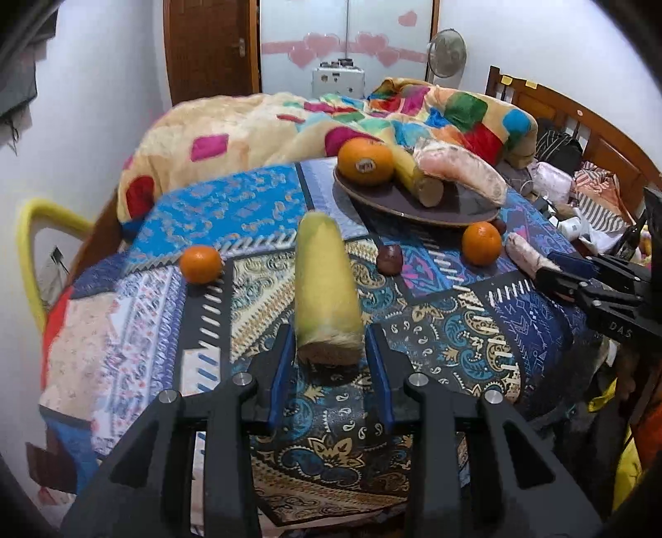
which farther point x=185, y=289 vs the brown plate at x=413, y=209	The brown plate at x=413, y=209
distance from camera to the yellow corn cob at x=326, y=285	13.2 cm
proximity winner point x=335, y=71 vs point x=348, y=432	Point x=348, y=432
